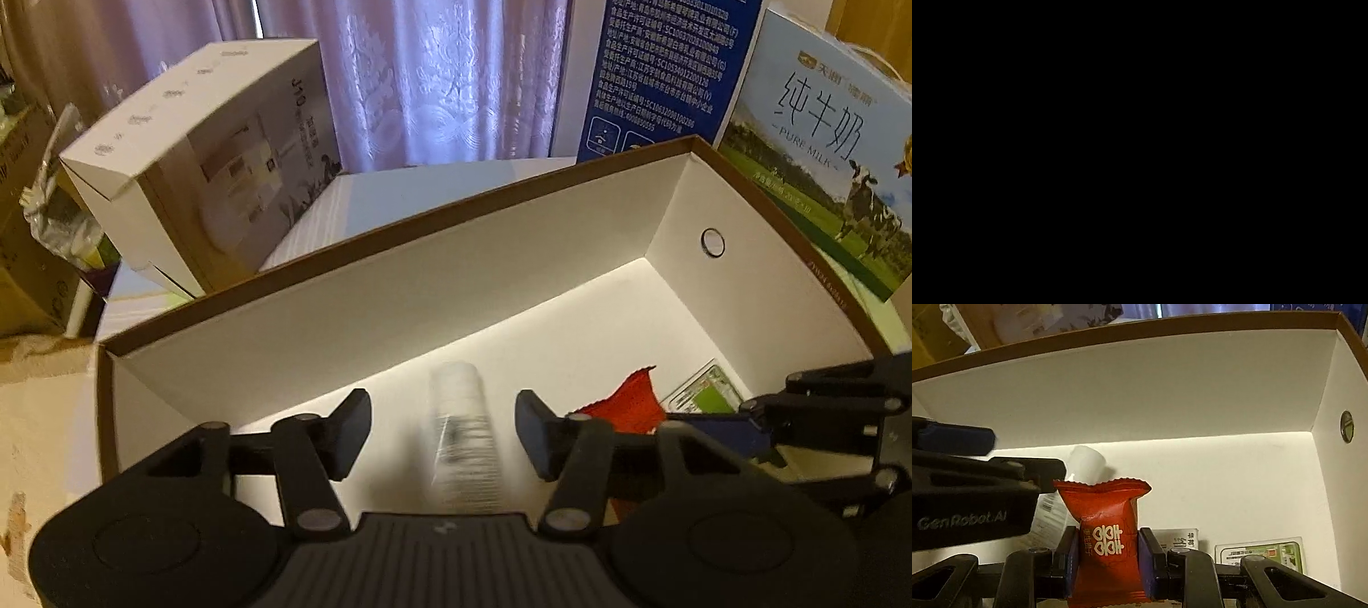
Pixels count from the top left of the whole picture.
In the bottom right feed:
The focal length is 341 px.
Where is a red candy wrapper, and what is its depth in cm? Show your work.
Position in the image: (1106, 540)
Edge pixels: (1103, 482), (1107, 605)
Size in pixels = √((1107 - 1103)² + (605 - 482)²) = 123 px
Actual size ≈ 5.2 cm
Depth = focal length × actual size / size in pixels = 341 × 5.2 / 123 = 14.4 cm
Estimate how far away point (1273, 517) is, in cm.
21.9
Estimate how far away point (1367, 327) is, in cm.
15.5
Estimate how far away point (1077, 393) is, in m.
0.245
